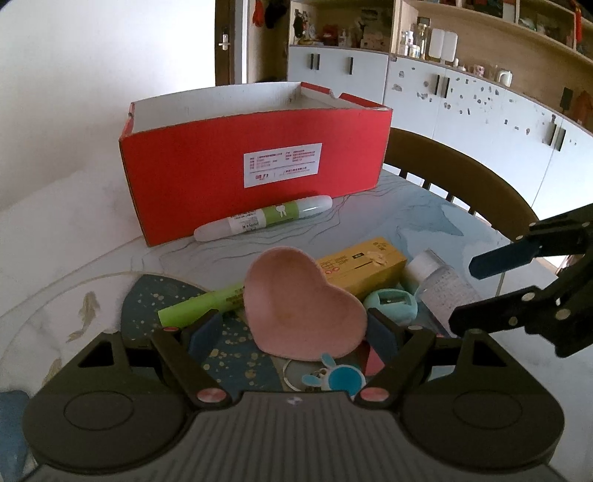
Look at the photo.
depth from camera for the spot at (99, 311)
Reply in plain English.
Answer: Maybe 7 in.
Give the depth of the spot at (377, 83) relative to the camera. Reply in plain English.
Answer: About 63 in from the camera.
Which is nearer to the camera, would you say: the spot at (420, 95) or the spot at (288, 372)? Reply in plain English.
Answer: The spot at (288, 372) sits closer.
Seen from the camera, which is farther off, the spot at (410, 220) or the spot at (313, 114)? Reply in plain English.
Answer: the spot at (410, 220)
